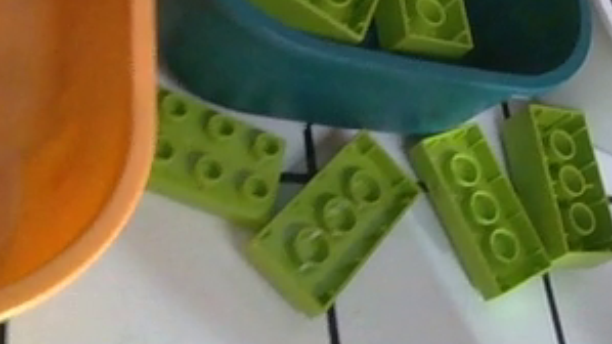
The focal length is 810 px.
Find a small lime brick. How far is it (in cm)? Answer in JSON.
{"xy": [217, 164], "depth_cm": 25.2}
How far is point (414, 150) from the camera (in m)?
0.304
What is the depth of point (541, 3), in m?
0.315
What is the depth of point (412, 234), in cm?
29.8
